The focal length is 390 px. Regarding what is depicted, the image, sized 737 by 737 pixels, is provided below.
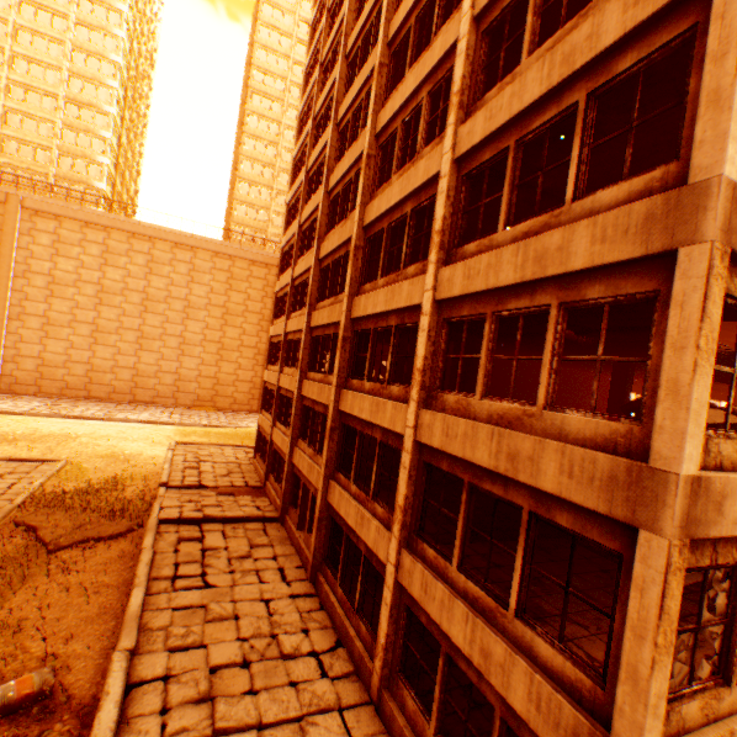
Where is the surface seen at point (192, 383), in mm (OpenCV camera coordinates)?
(-19426, 1754, 43205)

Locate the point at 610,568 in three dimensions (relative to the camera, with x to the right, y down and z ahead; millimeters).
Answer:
(5491, 4562, 8920)

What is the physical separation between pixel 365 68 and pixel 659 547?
17283 millimetres

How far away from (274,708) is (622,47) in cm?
1259

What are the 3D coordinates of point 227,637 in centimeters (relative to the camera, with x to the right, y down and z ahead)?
(-354, 675, 965)

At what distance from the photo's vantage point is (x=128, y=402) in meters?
40.5

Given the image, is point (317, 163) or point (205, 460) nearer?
point (317, 163)

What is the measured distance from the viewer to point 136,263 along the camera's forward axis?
40659mm

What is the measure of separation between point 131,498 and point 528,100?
2055 cm

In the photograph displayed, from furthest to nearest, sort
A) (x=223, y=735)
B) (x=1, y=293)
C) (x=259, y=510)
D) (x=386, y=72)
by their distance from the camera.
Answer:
1. (x=1, y=293)
2. (x=259, y=510)
3. (x=386, y=72)
4. (x=223, y=735)

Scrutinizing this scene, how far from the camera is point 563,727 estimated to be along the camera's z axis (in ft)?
15.1

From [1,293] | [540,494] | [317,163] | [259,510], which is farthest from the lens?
[1,293]

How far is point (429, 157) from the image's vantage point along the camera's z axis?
9.54 metres

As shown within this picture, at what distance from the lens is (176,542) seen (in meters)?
14.0

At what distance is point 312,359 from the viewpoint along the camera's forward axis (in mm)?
17452

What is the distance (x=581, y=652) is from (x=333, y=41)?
26225 millimetres

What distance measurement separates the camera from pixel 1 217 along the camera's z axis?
1425 inches

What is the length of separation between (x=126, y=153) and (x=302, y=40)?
2935cm

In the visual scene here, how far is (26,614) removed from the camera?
1018 cm

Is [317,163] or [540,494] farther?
[317,163]

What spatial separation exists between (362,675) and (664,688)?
7232mm

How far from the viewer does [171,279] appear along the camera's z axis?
42041mm

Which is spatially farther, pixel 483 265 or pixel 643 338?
pixel 643 338
